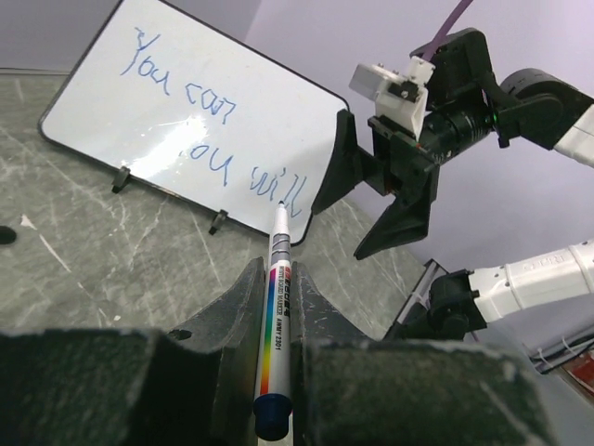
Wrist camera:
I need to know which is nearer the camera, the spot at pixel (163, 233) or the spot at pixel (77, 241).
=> The spot at pixel (77, 241)
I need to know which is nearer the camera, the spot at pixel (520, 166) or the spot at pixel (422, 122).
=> The spot at pixel (422, 122)
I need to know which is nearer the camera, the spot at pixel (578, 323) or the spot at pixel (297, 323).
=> The spot at pixel (297, 323)
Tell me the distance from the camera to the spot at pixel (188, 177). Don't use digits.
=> Fifty-five centimetres
